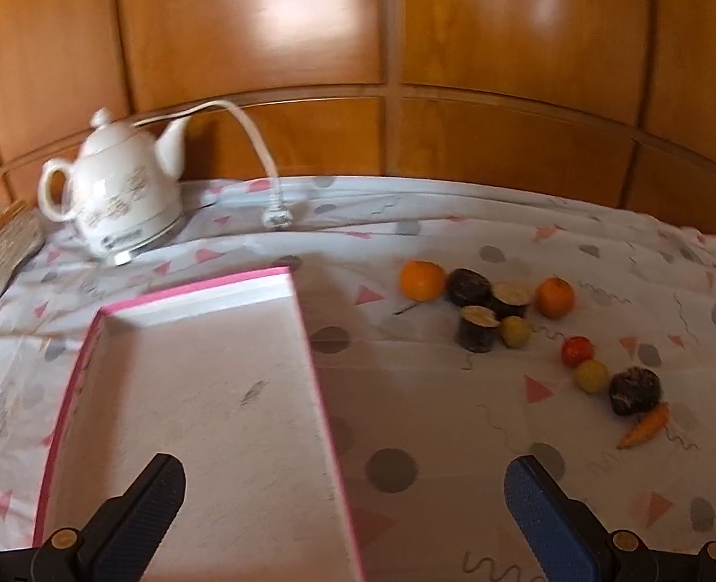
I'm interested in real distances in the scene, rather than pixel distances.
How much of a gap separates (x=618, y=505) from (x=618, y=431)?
0.066 m

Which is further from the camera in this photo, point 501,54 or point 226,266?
point 501,54

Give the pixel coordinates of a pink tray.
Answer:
(315, 411)

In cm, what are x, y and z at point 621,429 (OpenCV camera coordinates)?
(20.3, 9.7, 22.9)

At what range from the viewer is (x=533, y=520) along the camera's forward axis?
79 mm

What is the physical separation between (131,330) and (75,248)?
29.0cm

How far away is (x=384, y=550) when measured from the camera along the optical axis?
169 mm

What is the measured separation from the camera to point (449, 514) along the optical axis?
185 millimetres

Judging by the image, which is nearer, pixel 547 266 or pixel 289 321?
pixel 289 321

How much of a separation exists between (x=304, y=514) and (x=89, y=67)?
67.3 centimetres

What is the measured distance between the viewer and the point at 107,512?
0.063m

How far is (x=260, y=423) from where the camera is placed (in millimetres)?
234

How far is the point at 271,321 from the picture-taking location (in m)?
0.314

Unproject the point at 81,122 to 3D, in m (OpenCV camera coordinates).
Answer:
(-0.455, -0.306, 0.479)

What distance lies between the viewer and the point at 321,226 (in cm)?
46.2

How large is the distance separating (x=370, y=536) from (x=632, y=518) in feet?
0.571

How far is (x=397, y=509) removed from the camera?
0.620ft

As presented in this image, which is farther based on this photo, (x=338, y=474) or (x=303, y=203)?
(x=303, y=203)
